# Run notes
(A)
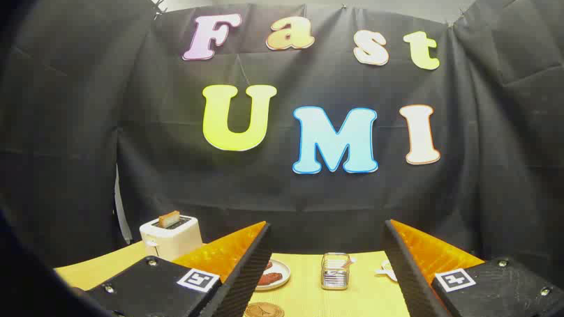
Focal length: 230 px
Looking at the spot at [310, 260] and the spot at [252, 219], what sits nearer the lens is the spot at [310, 260].
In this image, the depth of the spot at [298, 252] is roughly 0.864 m.
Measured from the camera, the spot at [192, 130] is 0.979 m away.
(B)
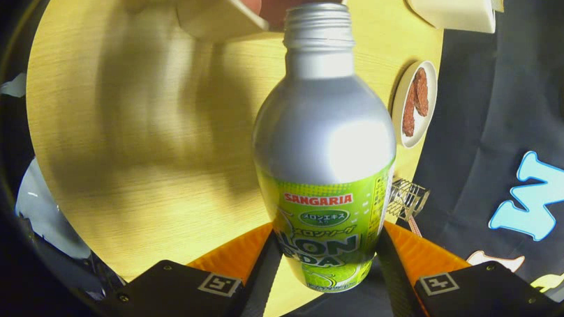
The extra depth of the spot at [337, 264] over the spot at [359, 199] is 0.026 m.
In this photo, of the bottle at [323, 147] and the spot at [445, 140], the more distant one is the spot at [445, 140].
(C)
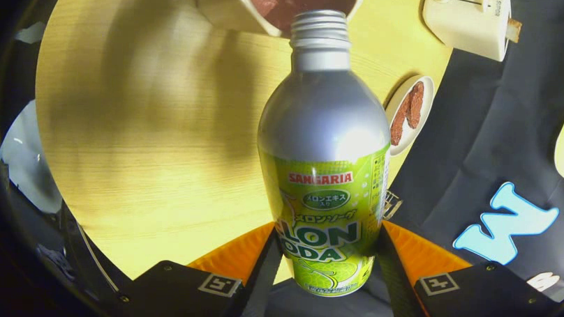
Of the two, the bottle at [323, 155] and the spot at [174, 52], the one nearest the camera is the bottle at [323, 155].
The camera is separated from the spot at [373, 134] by 0.087 m.
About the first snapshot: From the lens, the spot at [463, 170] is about 0.775 m away.
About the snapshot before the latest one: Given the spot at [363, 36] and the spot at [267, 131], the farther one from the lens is the spot at [363, 36].
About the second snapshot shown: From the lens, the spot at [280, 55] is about 0.237 m away.
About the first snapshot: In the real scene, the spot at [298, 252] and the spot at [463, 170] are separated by 0.826 m, point to point.
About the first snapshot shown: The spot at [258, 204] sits 0.908 m from the camera.
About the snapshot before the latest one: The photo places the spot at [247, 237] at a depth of 0.132 m.
